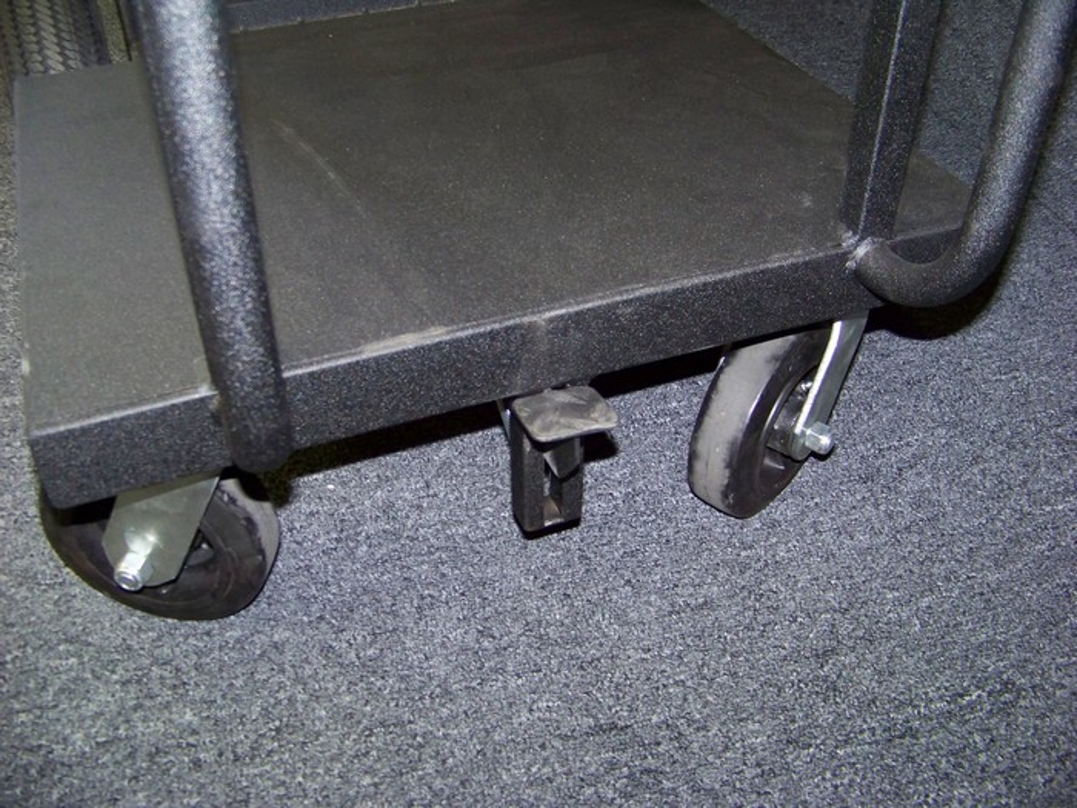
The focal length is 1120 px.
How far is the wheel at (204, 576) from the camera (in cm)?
69.4
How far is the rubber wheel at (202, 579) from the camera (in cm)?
69.4
